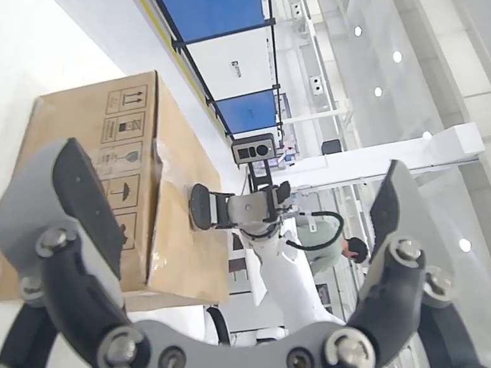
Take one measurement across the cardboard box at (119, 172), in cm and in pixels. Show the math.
Physical span ≈ 30.2 cm
Edge pixels: (69, 90), (198, 303)
Apparent span = √((198 - 69)² + (303 - 90)²) = 249 px
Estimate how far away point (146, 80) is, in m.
0.353
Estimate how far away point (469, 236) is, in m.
5.114
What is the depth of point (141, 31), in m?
2.545
